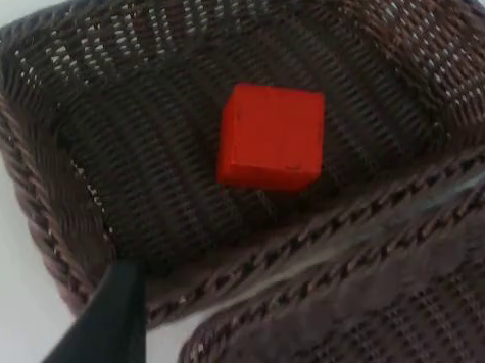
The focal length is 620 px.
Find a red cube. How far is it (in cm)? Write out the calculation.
Location: (273, 125)
Opposite edges: (267, 189), (276, 87)
Apparent size = √((276 - 267)² + (189 - 87)²) = 102 px
True size ≈ 5.9 cm
Depth = focal length × true size / apparent size = 620 × 5.9 / 102 = 35.9 cm
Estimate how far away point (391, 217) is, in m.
0.323
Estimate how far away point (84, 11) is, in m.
0.368
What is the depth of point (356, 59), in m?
0.423
